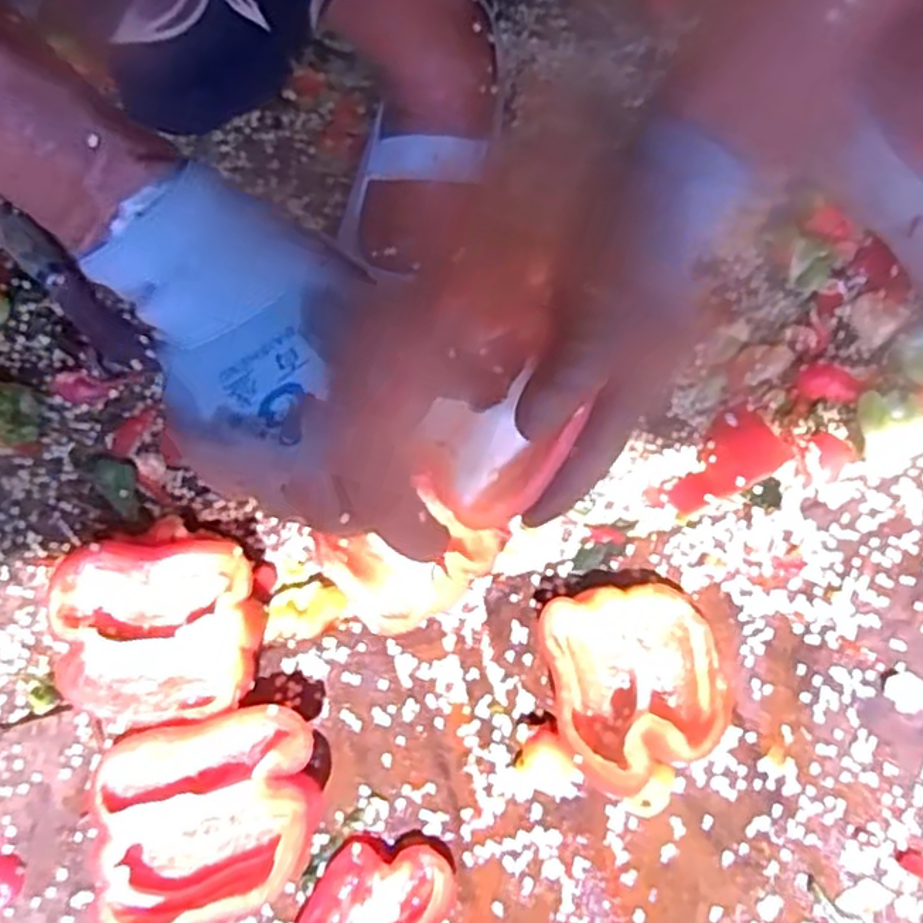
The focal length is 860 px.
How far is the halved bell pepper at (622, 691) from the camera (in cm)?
42.4
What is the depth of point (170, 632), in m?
0.435
